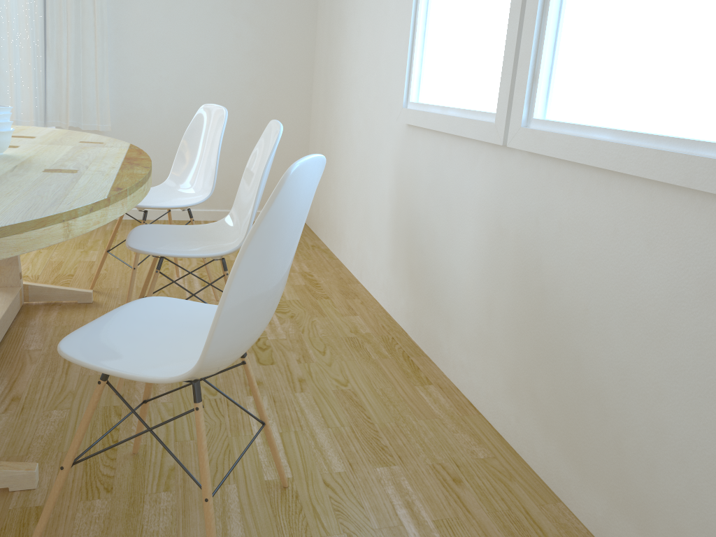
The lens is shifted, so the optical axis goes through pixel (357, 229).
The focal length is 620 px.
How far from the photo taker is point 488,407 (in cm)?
205

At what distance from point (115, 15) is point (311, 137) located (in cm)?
151

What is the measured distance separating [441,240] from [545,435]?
2.87 ft

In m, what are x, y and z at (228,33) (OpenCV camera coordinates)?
(-0.88, -1.34, 4.22)

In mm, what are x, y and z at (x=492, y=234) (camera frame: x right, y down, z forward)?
(442, 17, 2030)

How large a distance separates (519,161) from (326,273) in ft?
5.85

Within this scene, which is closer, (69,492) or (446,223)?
(69,492)

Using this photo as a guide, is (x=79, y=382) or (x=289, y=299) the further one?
(x=289, y=299)

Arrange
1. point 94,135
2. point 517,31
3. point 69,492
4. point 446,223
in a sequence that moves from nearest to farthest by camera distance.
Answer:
point 69,492 < point 517,31 < point 446,223 < point 94,135

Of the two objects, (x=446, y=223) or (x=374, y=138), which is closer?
(x=446, y=223)

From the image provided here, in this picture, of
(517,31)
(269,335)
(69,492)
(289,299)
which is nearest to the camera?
(69,492)

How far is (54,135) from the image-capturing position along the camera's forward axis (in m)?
2.65

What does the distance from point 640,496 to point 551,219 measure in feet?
2.35

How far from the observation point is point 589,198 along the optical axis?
62.0 inches

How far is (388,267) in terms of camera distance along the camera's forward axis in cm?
296

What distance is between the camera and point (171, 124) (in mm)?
4257

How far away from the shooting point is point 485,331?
6.79ft

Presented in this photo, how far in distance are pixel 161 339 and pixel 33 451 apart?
2.09 ft

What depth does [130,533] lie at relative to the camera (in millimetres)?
1422

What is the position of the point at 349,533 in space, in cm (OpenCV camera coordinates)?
(-2, 73, 148)

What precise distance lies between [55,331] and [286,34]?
2679 millimetres

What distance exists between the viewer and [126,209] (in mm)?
1648

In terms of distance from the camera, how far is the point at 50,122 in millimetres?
3952
